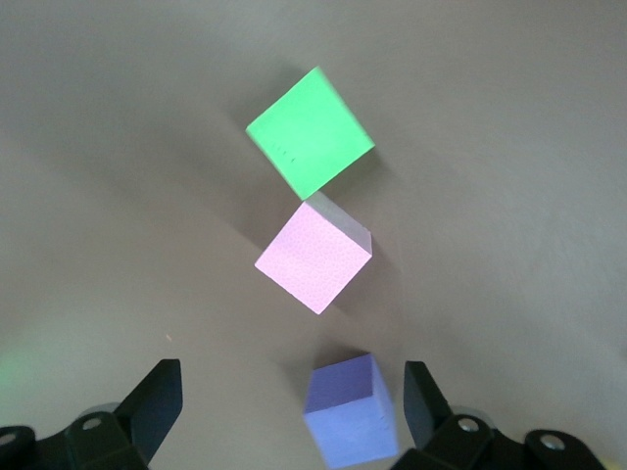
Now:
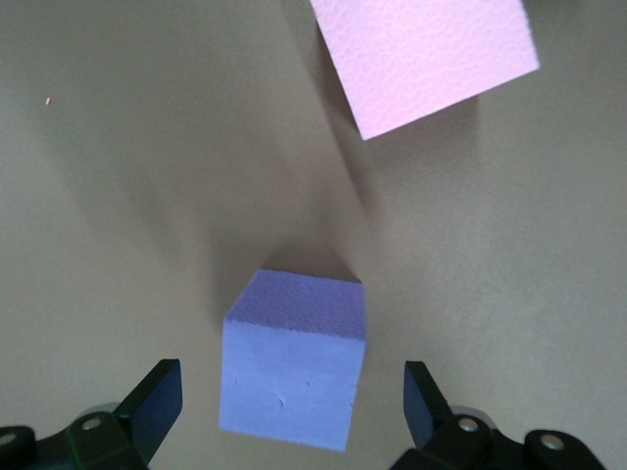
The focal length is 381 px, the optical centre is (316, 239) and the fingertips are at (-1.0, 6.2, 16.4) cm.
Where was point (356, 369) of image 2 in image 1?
[377, 409]
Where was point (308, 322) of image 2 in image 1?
[343, 397]
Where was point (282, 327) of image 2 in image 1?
[332, 406]
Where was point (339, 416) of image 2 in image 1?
[383, 437]
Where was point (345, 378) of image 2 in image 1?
[375, 417]
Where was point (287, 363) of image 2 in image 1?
[343, 422]
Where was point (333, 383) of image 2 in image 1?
[371, 422]
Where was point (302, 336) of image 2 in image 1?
[343, 406]
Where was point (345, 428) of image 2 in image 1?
[390, 442]
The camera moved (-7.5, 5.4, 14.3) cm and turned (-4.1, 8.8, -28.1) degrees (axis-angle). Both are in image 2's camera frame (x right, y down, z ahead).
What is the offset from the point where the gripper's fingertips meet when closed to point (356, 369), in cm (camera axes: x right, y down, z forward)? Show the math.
Match in image 1: (377, 409)
Lens distortion: small
Corrected for the turn = (377, 409) rotated by (4.1, -8.8, 28.1) degrees = (241, 373)
Parallax in x = 241 - 356 = -115 px
Pixels from centre = 241 - 316 = -75 px
Depth = (focal length * move right - pixels from centre * move ahead) / parallax = (381 * (-7.5) - (-75) * 14.3) / (-115) = (-2857.5 - (-1072.5)) / (-115) = -1785 / (-115) = 15.5 cm
Right of the camera = (x - centre x) * depth / focal length = (356 - 316) * 15.5 / 381 = 1.6 cm
Down from the camera = (y - centre y) * depth / focal length = (369 - 239) * 15.5 / 381 = 5.3 cm
From the fingertips = (right, down, depth) - fingertips = (1.6, 5.3, 15.5) - (-1.0, 6.2, 16.4) = (2.6, -0.9, -0.9) cm
Is that point where the fingertips would close? maybe
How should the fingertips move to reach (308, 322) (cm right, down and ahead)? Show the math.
Match in image 1: (343, 397)
Lens distortion: small
Corrected for the turn = (343, 397) rotated by (4.1, -8.8, 28.1) degrees = (216, 349)
Parallax in x = 216 - 308 = -92 px
Pixels from centre = 216 - 316 = -100 px
Depth = (focal length * move right - pixels from centre * move ahead) / parallax = (381 * (-7.5) - (-100) * 14.3) / (-92) = (-2857.5 - (-1430)) / (-92) = -1427.5 / (-92) = 15.5 cm
Right of the camera = (x - centre x) * depth / focal length = (308 - 316) * 15.5 / 381 = -0.3 cm
Down from the camera = (y - centre y) * depth / focal length = (322 - 239) * 15.5 / 381 = 3.4 cm
From the fingertips = (right, down, depth) - fingertips = (-0.3, 3.4, 15.5) - (-1.0, 6.2, 16.4) = (0.7, -2.8, -0.9) cm
Is that point where the fingertips would close? no
